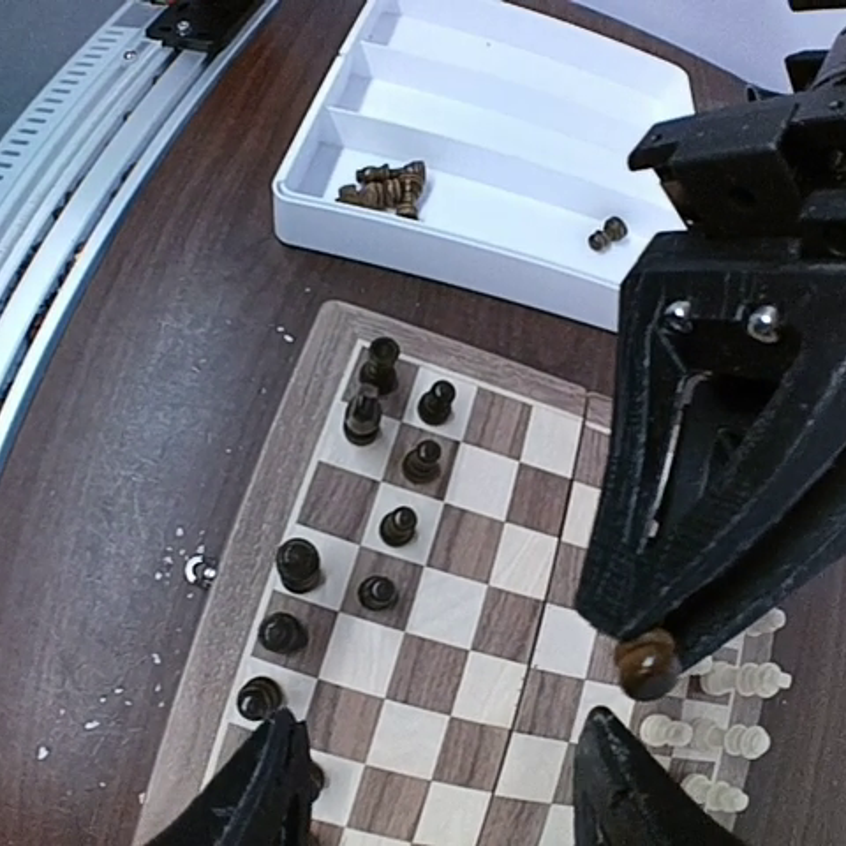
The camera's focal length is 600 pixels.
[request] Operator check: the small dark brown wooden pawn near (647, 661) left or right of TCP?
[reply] The answer is right.
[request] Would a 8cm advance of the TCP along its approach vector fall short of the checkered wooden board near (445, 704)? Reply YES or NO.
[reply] YES
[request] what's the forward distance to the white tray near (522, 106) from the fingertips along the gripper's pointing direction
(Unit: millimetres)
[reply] 390mm ahead.
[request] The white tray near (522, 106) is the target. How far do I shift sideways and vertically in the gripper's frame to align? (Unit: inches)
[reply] Move the gripper 2.5in to the right and 5.4in up.
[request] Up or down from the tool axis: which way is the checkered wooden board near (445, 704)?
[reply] You'd move down.
